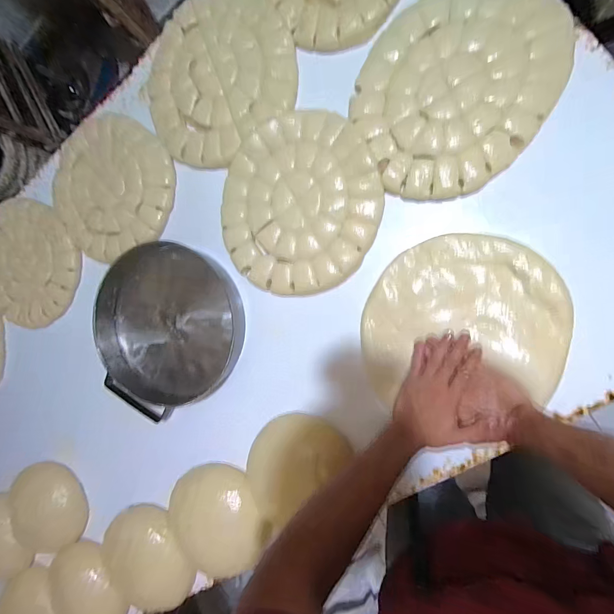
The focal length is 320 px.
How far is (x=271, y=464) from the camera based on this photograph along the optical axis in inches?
22.70

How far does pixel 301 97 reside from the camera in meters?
0.54

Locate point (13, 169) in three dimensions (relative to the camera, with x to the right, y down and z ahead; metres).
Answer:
(-1.156, -0.541, 1.242)

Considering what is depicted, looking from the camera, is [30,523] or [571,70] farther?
[30,523]

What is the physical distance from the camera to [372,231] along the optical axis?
53.2 centimetres

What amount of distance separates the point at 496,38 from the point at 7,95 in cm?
169.3

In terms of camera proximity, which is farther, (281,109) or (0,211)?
(0,211)

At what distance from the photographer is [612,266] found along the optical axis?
1.521 feet

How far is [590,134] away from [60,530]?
1451mm

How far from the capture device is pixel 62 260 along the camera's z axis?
683mm

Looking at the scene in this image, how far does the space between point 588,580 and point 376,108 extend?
0.66 meters

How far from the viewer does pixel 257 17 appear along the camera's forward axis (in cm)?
55.6

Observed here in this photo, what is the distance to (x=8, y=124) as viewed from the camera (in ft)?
3.94

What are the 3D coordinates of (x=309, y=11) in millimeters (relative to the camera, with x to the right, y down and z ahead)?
(4, -500, 534)

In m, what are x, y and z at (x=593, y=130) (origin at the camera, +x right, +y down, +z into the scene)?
(0.408, -0.251, 0.449)

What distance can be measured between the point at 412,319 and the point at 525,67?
0.40 m

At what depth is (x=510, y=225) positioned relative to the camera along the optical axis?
1.624 feet

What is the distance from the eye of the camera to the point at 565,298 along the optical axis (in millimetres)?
453

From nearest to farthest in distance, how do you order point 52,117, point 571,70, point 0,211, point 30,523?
point 571,70
point 0,211
point 30,523
point 52,117

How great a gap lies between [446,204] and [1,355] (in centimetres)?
106.6

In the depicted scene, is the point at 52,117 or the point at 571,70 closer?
the point at 571,70

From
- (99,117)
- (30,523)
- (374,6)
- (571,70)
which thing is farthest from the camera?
(30,523)
